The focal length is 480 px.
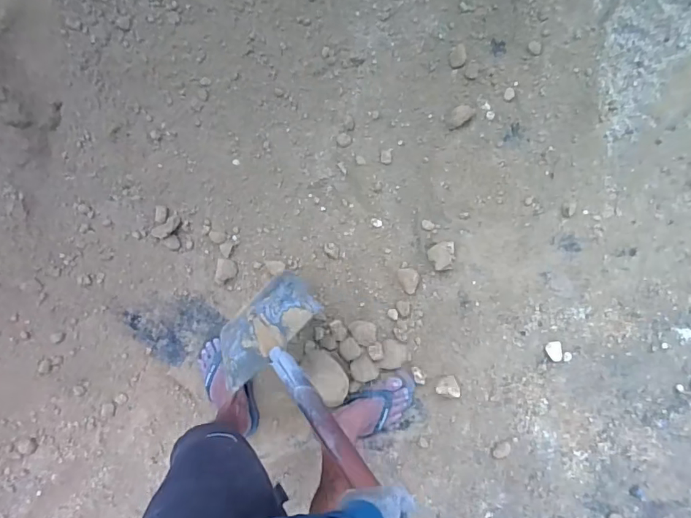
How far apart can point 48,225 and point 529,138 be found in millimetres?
1152

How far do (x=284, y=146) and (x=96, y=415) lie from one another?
77.7cm

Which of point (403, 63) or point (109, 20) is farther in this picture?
point (403, 63)

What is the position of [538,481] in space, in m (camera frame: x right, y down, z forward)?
(0.450, 0.519, 1.122)

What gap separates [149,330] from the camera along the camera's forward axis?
1161 mm

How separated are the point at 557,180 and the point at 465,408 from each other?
0.587 metres

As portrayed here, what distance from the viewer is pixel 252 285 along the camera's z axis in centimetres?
115.7

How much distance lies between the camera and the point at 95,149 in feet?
3.495

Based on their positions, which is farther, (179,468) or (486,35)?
(486,35)

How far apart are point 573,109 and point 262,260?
824mm

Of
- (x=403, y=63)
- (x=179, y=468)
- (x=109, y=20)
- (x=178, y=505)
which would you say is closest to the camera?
(x=178, y=505)

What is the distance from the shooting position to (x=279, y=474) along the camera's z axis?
112.9 cm

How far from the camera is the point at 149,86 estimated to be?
3.338 ft

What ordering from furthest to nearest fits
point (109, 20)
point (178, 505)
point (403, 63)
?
point (403, 63) > point (109, 20) > point (178, 505)

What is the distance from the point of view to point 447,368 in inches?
45.03

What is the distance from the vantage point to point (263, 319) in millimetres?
901

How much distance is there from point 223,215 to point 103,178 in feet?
0.923

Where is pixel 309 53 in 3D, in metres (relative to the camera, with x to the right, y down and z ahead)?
(-0.081, -0.459, 1.074)

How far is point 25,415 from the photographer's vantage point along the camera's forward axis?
112.4 cm

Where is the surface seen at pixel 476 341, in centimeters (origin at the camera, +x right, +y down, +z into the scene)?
(31.3, 19.8, 115.0)

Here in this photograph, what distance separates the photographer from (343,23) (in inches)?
42.48

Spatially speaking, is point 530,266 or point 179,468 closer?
point 179,468

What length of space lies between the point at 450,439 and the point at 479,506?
16.3 cm
